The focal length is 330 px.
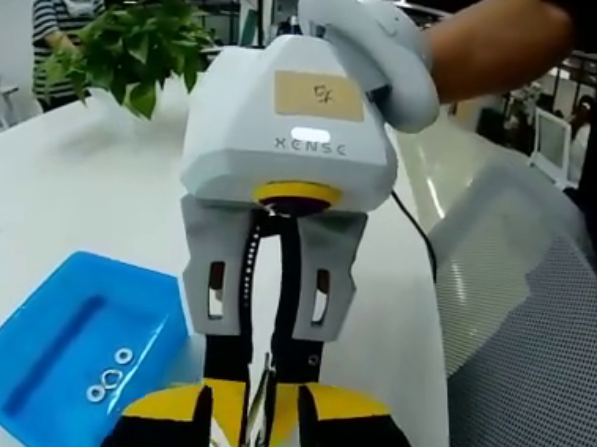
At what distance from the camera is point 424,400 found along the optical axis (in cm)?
23.0

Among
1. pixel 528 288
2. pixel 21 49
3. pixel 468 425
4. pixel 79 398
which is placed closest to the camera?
pixel 79 398

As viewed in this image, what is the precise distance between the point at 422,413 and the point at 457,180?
3.138 metres

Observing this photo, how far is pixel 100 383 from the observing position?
0.198 m

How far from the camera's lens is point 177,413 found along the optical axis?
8.0cm

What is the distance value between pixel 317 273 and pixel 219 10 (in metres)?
5.524

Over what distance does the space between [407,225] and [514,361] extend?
0.255 meters

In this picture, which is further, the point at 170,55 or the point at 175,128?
the point at 175,128

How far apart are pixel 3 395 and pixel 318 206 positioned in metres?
0.268

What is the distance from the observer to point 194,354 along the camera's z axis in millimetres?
245

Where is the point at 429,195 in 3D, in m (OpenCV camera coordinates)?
(1.064, -0.227, 2.553)

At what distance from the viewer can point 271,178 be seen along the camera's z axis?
8.8cm

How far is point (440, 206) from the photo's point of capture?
2425mm

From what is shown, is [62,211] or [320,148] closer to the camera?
[320,148]

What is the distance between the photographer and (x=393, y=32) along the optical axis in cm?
8.6

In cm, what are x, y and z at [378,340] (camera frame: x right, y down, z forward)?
(7.5, 10.4, 28.2)

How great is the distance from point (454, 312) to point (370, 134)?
1.181 feet

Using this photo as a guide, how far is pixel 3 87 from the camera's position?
5.974ft

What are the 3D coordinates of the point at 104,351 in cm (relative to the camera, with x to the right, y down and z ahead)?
(-15.6, 10.6, 22.5)

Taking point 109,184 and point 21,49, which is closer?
point 109,184

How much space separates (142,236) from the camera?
0.367 meters

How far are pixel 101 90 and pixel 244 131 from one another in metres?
0.693

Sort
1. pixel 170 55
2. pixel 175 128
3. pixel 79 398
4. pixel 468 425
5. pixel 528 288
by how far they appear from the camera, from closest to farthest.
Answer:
pixel 79 398
pixel 468 425
pixel 528 288
pixel 170 55
pixel 175 128
